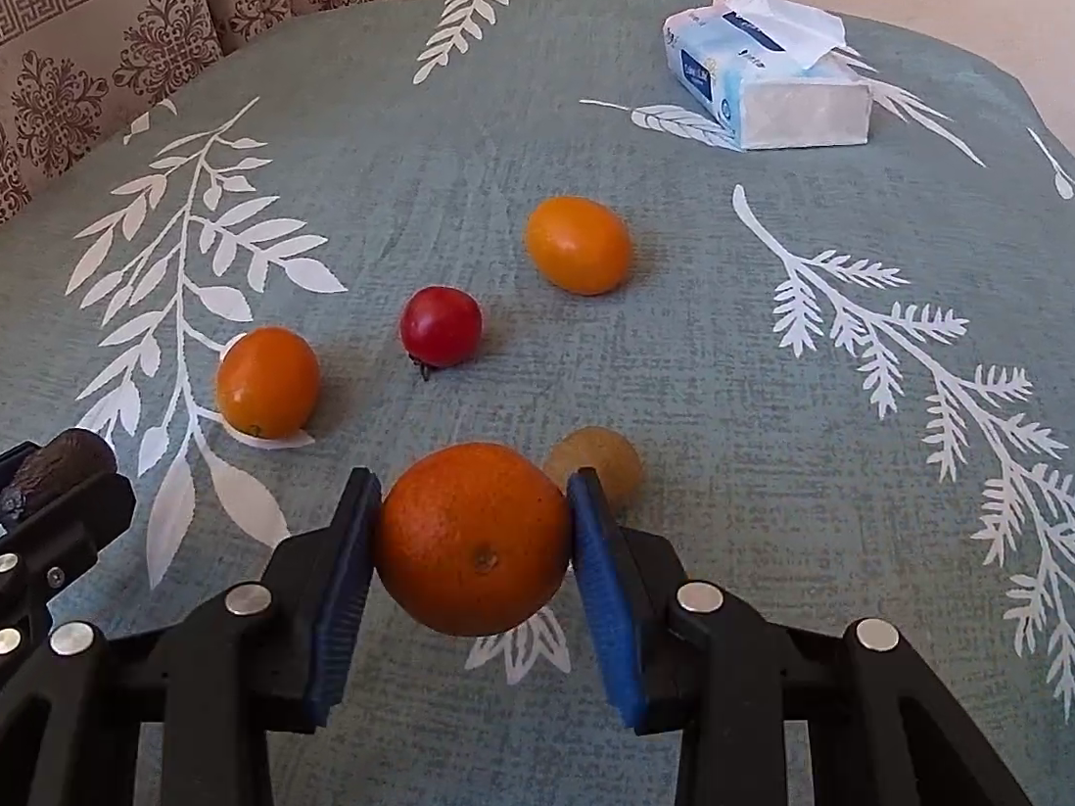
1. If the picture loses rows of pixels from its top, does the brownish round fruit located at (472, 544) outlast the small red tomato located at (439, 327)?
(a) no (b) yes
(b) yes
2. Does a band rising from the image's bottom edge touch the small red tomato located at (439, 327) before it touches the brownish round fruit located at (472, 544)?
(a) yes (b) no
(b) no
